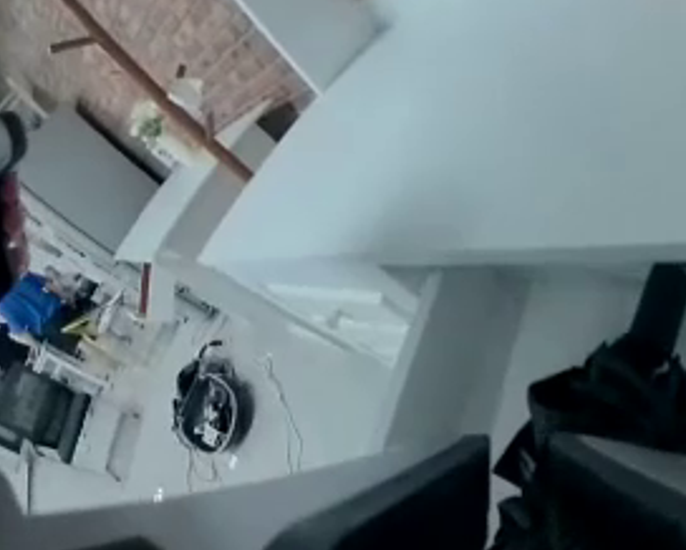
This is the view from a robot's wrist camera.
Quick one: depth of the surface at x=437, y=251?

23 cm.

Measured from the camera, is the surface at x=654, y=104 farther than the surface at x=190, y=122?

No.

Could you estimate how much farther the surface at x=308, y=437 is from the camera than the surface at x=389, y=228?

95 cm.

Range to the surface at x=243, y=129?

125 cm.

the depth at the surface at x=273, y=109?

129 cm.

